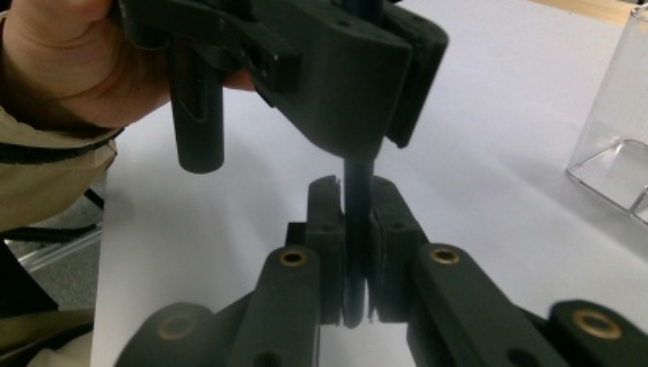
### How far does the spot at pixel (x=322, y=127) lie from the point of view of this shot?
2.6 inches.

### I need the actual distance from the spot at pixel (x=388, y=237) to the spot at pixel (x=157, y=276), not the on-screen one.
8.2 inches.

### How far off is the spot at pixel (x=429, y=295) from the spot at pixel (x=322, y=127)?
1.4 inches.

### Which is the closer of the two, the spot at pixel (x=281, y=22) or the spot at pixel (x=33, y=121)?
The spot at pixel (x=281, y=22).

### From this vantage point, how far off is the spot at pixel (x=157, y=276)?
9.0 inches.

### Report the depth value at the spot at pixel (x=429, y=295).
2.4 inches.

